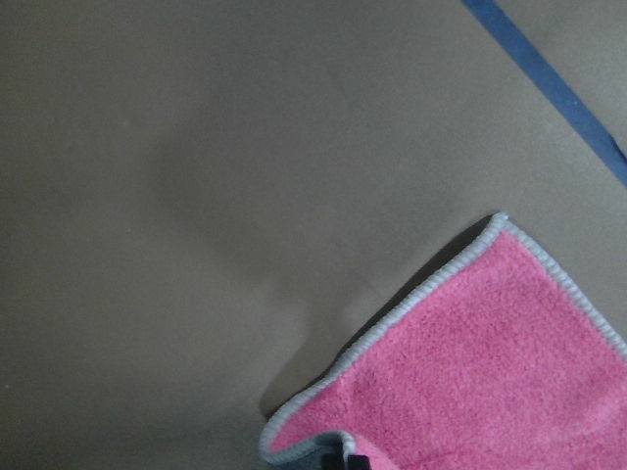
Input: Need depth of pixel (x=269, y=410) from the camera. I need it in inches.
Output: Approx. 8.2 in
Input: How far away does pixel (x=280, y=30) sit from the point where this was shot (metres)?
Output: Approx. 0.188 m
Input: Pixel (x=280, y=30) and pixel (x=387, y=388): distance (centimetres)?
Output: Approx. 16.1 cm
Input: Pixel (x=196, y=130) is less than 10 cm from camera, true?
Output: No
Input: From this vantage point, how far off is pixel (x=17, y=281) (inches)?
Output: Approx. 7.7 in
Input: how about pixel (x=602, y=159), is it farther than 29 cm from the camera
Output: No
